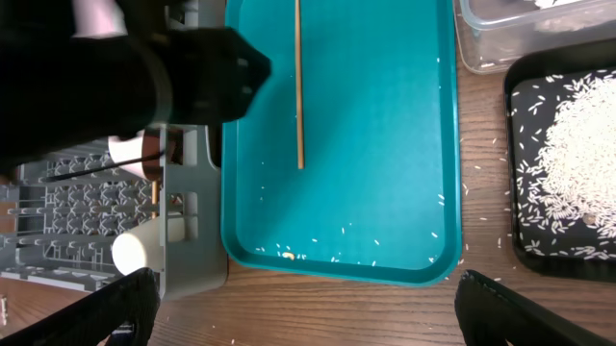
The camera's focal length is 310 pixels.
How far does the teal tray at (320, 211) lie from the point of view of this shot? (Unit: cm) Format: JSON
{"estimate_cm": 38.5}
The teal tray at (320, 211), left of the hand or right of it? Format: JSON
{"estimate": "right"}
